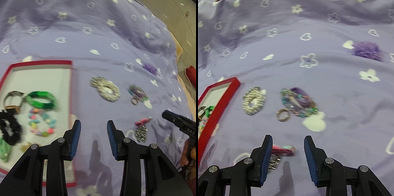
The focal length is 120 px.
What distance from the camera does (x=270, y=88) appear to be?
0.268m

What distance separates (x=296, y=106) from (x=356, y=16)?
15.19 inches

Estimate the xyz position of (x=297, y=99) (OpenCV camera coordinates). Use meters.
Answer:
(0.003, 0.002, 0.203)

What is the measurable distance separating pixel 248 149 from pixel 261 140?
3.0 cm

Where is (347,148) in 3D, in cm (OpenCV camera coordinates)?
(7.1, 6.7, 14.0)

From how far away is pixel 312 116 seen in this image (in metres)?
0.191

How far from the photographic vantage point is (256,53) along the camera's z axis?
15.48 inches

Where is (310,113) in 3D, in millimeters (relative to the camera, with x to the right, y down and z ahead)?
(24, 26, 195)

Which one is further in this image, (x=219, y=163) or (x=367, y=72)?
(x=367, y=72)

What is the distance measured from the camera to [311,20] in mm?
375

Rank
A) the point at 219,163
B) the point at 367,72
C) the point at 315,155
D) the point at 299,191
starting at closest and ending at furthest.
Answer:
1. the point at 315,155
2. the point at 299,191
3. the point at 219,163
4. the point at 367,72

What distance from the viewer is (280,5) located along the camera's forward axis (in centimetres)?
37.2

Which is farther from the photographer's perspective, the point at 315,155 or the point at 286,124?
the point at 286,124

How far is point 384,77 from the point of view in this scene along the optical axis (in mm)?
188

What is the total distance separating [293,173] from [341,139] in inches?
3.24

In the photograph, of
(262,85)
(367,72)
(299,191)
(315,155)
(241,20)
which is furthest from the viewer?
(241,20)

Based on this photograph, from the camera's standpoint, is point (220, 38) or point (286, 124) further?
point (220, 38)

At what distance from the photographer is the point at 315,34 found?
352 mm

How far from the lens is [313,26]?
369mm

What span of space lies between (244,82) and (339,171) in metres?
0.331

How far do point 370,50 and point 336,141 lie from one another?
0.703ft

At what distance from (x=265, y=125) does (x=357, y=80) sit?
0.195 meters

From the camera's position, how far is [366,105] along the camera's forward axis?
169 mm
